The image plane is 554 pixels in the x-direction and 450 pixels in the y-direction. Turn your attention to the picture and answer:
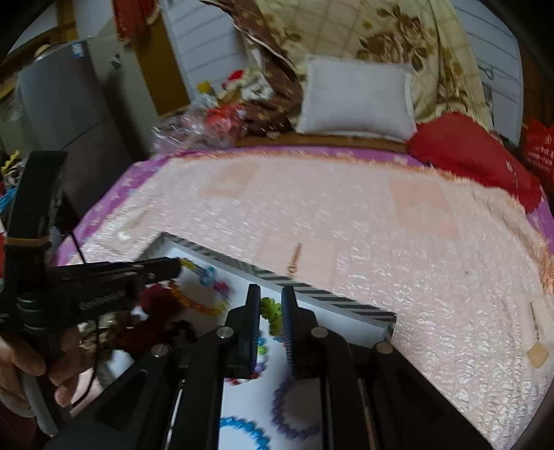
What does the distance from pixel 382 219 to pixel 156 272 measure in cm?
28.3

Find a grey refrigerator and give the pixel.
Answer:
(69, 114)

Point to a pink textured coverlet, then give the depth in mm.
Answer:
(329,225), 287 mm

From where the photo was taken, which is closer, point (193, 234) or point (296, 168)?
point (193, 234)

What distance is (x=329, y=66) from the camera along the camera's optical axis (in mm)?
577

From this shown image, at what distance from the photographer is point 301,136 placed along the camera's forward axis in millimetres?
655

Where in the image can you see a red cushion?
(474, 156)

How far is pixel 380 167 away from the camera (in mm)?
354

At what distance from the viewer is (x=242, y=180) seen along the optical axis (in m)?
0.431

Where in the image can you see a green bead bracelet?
[272, 313]

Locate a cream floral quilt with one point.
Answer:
(398, 42)

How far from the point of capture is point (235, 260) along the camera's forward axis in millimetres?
230

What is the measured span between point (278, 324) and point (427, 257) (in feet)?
0.690

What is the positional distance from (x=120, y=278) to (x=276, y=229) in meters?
0.234

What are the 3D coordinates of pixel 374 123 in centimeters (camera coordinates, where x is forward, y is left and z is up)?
(52.5, -33.0, 34.9)

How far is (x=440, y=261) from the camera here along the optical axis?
0.647 feet

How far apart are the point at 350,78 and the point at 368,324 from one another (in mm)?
758

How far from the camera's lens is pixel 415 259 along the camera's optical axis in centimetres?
21.2

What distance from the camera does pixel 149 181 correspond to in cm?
55.8

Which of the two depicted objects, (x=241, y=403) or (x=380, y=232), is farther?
(x=380, y=232)

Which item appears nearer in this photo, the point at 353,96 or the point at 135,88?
the point at 353,96

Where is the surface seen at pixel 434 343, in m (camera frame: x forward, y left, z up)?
(0.141, -0.165, -0.105)
